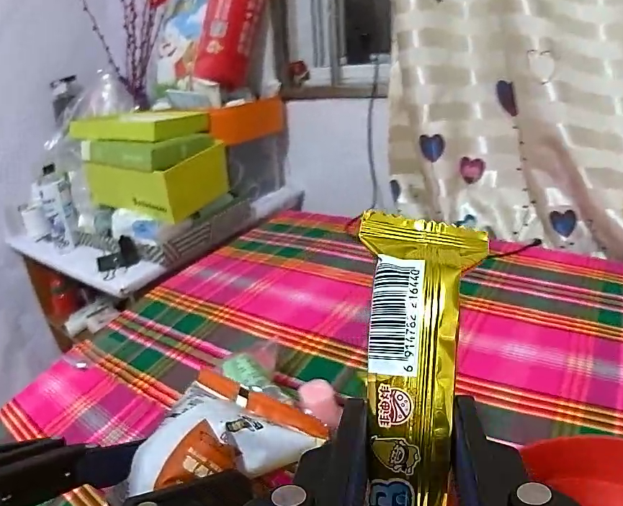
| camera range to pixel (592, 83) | 51.8 cm |
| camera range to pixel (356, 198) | 91.8 cm |
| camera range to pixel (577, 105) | 52.5 cm |
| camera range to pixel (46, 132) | 108.8 cm |
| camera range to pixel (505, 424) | 31.6 cm |
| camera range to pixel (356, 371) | 40.8 cm |
